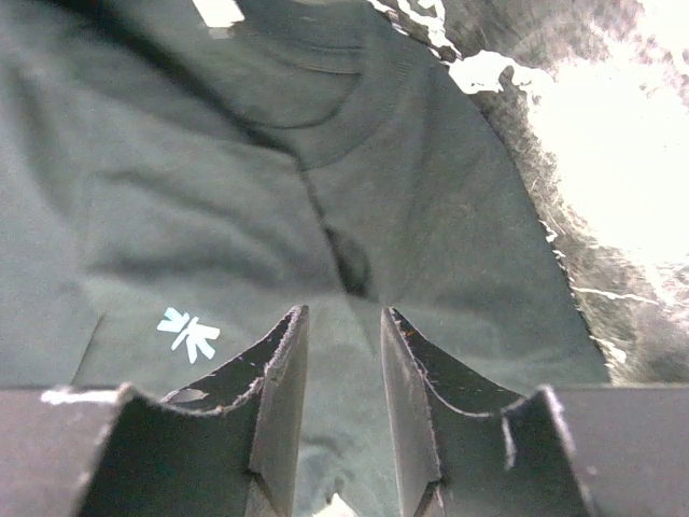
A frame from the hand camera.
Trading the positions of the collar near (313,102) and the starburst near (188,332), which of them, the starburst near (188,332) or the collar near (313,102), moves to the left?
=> the collar
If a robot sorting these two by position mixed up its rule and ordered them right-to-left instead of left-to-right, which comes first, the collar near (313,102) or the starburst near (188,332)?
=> the collar
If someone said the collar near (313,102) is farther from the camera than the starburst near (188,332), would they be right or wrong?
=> wrong
